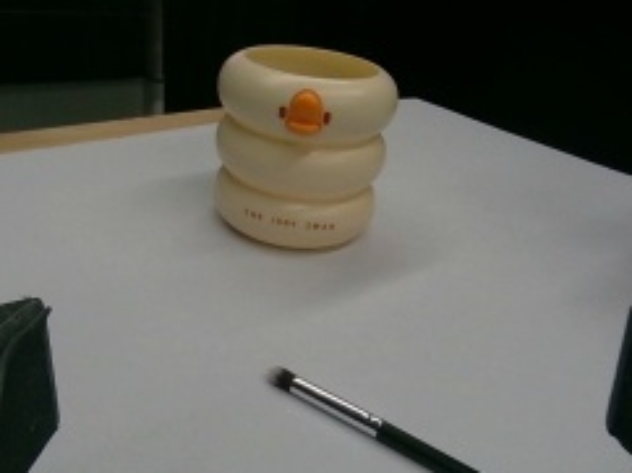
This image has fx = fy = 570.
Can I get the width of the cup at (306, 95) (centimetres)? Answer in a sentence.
The width across the cup at (306, 95) works out to 9.7 centimetres.
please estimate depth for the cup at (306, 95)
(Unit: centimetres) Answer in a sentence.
The cup at (306, 95) lies at roughly 28.6 centimetres from the camera.
